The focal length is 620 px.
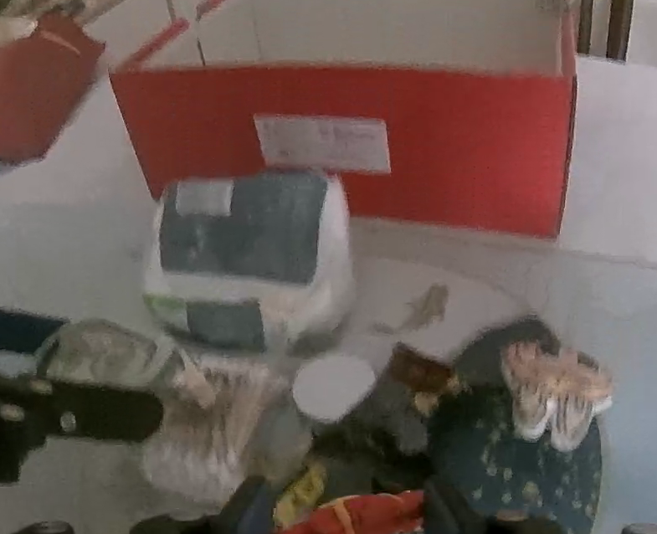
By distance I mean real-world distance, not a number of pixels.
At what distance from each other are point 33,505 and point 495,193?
0.988 feet

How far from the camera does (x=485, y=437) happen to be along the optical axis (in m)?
0.267

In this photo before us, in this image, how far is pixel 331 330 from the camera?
31.8cm

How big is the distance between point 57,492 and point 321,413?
5.52 inches

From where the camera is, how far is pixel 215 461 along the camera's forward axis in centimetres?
25.0

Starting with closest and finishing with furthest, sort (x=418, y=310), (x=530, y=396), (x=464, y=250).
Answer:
(x=530, y=396) → (x=418, y=310) → (x=464, y=250)

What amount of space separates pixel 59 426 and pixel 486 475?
0.575 feet

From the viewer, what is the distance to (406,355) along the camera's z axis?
283 millimetres

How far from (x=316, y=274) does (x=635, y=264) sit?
186mm

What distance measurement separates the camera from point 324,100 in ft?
1.113

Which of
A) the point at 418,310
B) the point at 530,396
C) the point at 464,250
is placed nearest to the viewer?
the point at 530,396

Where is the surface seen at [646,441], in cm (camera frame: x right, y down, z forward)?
(14.5, 7.6, 25.0)

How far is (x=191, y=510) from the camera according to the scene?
10.18 inches

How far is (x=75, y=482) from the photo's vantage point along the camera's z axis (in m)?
0.278

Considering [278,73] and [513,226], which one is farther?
[513,226]

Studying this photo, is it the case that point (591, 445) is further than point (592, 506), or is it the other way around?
point (591, 445)

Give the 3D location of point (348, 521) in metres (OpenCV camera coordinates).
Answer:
(0.004, 0.058, 0.134)

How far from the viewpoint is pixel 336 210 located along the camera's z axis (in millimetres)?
315

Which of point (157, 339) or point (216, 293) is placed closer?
point (157, 339)

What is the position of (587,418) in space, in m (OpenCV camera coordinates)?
(0.108, 0.061, 0.239)

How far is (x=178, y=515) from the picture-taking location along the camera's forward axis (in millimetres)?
258

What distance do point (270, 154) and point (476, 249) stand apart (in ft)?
0.448

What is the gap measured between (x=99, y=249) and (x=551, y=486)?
0.330 m
